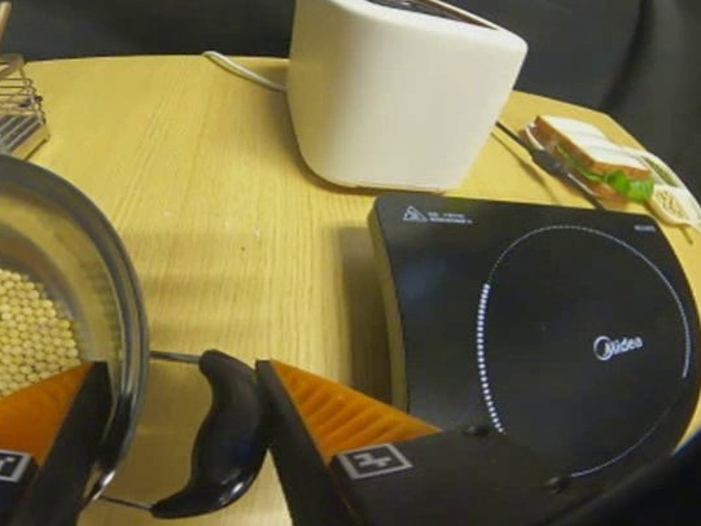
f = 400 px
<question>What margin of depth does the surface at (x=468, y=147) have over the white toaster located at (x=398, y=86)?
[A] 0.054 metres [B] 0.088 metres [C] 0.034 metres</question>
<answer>[A]</answer>
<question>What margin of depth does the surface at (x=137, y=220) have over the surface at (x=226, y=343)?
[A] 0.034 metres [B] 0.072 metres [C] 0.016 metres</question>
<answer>[A]</answer>
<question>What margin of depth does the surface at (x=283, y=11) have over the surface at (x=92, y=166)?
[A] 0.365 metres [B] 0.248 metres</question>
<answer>[B]</answer>
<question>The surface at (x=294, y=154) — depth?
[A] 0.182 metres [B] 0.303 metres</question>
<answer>[B]</answer>
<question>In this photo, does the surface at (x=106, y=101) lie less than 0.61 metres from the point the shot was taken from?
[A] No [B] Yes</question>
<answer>[B]</answer>
